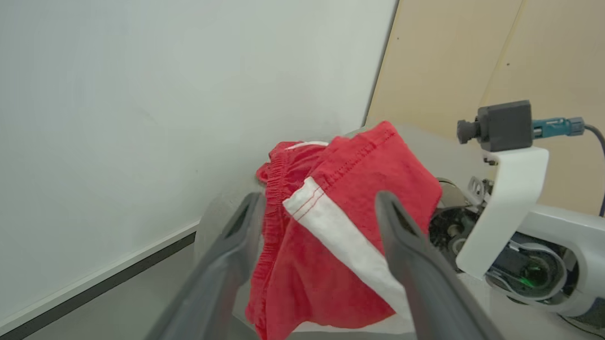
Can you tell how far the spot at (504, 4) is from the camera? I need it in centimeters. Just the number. 130.8
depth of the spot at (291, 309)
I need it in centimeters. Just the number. 20.9
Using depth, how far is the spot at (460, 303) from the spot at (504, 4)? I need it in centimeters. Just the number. 179.8
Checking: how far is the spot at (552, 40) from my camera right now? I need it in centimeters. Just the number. 123.3
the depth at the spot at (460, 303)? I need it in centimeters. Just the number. 6.0
